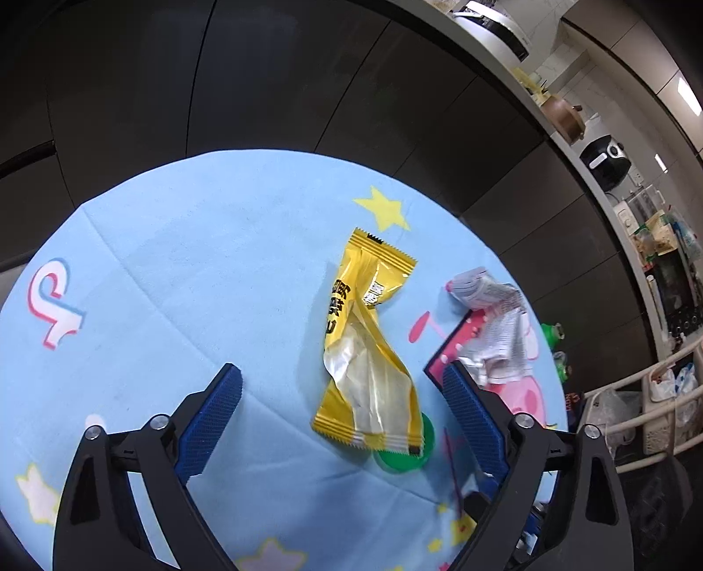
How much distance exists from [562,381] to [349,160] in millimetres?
1066

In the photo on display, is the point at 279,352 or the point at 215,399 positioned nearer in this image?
the point at 215,399

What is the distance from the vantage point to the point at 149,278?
118 mm

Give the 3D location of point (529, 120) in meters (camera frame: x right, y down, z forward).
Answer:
(0.742, -0.704, 0.721)

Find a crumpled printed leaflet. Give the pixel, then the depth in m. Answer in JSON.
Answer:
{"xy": [491, 325], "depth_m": 0.180}

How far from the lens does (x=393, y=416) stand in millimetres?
111

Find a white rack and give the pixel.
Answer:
(637, 408)

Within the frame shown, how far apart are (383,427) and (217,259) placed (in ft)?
0.406

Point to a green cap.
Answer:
(406, 457)

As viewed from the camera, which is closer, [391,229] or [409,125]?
[391,229]

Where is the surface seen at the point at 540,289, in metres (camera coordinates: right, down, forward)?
(0.966, -0.031, 1.079)

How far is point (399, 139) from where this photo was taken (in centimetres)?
70.4

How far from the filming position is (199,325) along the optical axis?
122 millimetres

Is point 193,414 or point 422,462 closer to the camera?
point 193,414

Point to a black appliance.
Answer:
[606, 160]

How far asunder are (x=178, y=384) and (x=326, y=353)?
0.075 m

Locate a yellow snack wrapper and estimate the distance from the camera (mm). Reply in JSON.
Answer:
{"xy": [368, 334], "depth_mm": 131}

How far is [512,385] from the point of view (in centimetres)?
20.6

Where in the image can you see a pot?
(565, 116)

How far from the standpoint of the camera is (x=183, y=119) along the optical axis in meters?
0.397

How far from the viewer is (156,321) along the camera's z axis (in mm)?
112

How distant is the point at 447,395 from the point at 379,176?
0.208 metres

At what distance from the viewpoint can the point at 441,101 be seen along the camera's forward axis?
0.588 m
